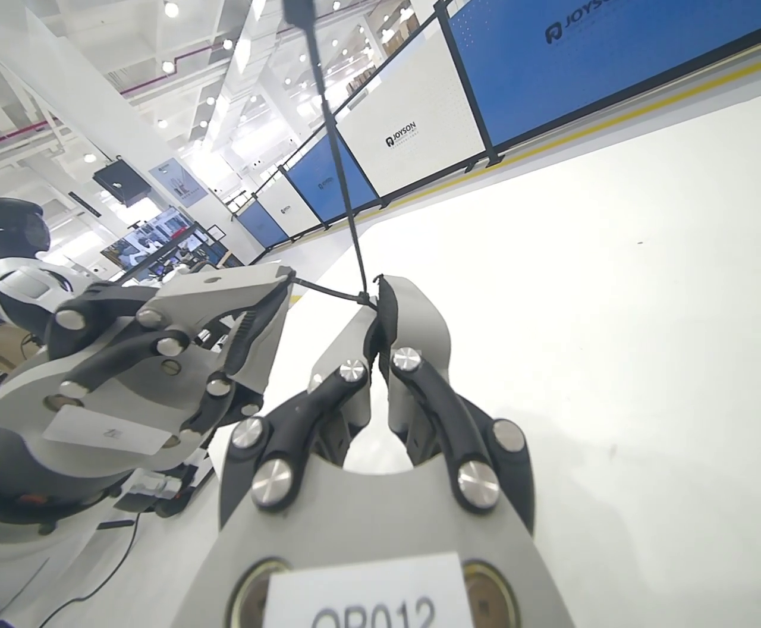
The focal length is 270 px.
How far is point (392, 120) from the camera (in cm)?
233.9
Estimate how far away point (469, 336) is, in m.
0.257
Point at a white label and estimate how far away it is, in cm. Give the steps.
Position in the image: (421, 592)
Edge pixels: (268, 590), (465, 590)
Apparent span = 465 - 268 = 197 px
True span ≈ 3.1 cm
Depth = focal length · true span / apparent span = 270 · 3.1 / 197 = 4.2 cm
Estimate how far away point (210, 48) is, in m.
4.257
